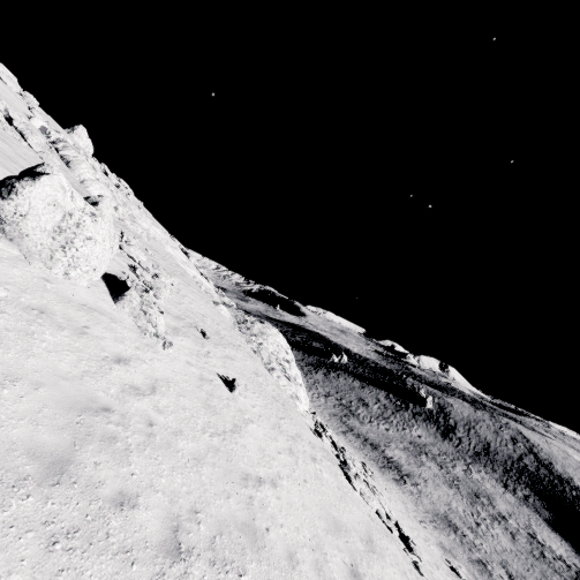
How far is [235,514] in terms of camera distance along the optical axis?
7520 millimetres

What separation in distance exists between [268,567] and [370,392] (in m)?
77.5

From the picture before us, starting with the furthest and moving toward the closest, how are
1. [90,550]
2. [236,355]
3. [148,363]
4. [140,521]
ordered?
[236,355], [148,363], [140,521], [90,550]

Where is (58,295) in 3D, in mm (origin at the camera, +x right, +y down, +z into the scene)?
(-6024, 171, 9172)

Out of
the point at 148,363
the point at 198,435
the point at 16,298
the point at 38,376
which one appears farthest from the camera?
the point at 148,363

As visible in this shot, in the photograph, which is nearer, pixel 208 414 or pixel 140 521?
pixel 140 521

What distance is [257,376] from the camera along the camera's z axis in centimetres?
1824

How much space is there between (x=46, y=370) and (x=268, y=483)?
636 centimetres

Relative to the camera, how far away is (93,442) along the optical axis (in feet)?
20.3

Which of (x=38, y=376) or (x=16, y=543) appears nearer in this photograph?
(x=16, y=543)

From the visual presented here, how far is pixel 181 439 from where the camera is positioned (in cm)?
831

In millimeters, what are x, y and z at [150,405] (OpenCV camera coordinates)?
(-3349, 2777, 8505)

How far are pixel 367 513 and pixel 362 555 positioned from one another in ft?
17.2

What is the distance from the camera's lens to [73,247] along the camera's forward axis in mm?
9807

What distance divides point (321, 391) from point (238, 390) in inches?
2365

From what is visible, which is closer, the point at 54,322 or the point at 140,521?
the point at 140,521

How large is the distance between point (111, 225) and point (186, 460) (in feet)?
28.0

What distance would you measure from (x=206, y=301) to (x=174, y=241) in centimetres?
1293

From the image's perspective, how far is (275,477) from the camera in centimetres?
1049

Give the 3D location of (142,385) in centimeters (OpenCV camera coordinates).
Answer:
(-373, 243, 896)

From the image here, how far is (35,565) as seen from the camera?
3.96m

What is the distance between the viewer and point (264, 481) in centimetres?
981

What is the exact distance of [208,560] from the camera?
5936mm
